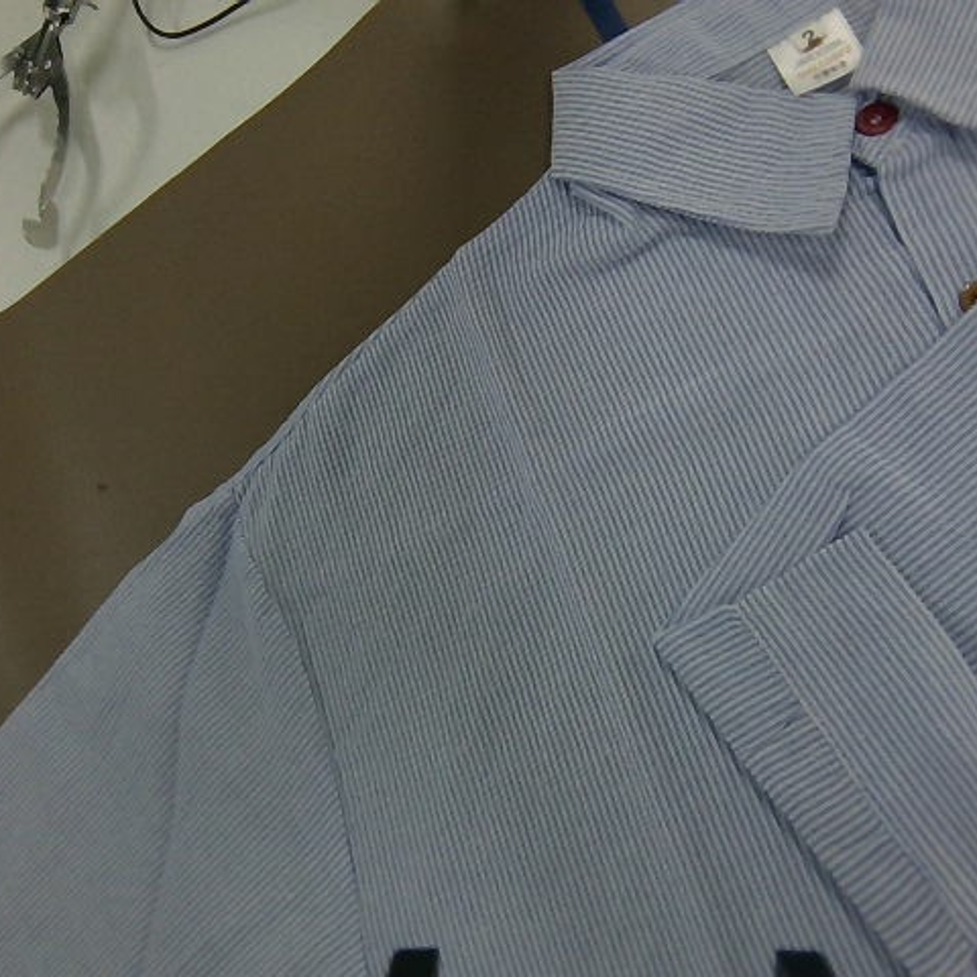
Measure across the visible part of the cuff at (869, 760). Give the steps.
Actual span ~ 6.5 cm
Opposite edges: (787, 822), (976, 680)
Apparent span = sqrt((976 - 787)**2 + (822 - 680)**2) = 236 px
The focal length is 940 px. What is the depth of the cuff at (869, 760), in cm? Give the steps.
Distance = focal length * actual span / apparent span = 940 * 6.5 / 236 = 25.9 cm
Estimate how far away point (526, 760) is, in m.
0.30
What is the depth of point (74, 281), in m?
0.44
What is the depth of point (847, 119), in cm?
30.1
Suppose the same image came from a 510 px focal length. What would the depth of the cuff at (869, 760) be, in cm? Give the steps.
Distance = focal length * actual span / apparent span = 510 * 6.5 / 236 = 14.0 cm
